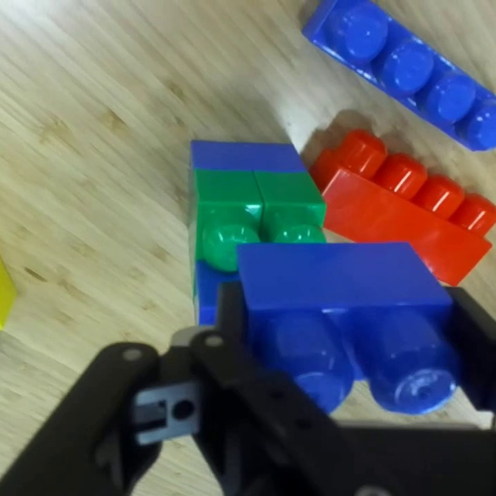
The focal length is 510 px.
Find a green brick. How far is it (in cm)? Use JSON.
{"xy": [293, 219], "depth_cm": 24.2}
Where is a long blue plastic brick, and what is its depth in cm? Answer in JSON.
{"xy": [348, 302], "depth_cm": 15.1}
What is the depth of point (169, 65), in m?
0.28
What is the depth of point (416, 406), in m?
0.14
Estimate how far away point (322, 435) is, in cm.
8.4
